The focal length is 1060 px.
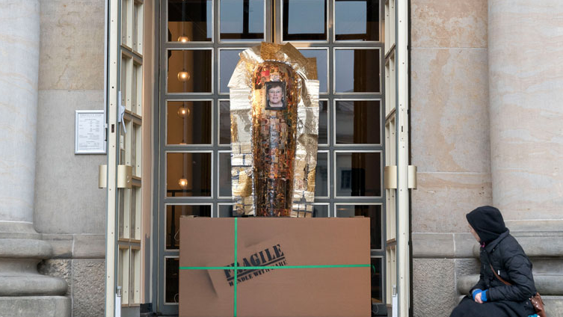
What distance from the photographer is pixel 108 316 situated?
9.37 metres

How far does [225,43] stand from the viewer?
1216 cm

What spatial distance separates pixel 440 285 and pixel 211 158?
3.28 meters

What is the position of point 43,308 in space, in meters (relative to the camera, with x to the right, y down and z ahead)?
(-2.10, 1.33, 9.31)

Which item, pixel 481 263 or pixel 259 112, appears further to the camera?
pixel 259 112

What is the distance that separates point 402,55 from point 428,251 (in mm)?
1995

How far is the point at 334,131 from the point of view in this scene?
39.4 ft

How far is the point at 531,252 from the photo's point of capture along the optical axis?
9335 mm

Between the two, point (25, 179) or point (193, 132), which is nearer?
point (25, 179)

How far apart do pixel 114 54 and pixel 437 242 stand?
11.5 feet

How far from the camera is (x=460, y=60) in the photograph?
10.3 meters

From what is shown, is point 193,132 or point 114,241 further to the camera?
point 193,132

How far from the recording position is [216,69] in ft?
39.8

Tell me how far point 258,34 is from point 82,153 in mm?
2932

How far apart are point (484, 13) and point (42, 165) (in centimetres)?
455

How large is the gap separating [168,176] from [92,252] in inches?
79.8

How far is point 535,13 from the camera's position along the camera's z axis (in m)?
9.69

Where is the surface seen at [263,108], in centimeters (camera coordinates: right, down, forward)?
(-19, -54, 1135)

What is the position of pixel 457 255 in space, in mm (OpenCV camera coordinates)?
(1666, 918, 10058)

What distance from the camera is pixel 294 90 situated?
37.6ft

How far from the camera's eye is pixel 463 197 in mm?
10202
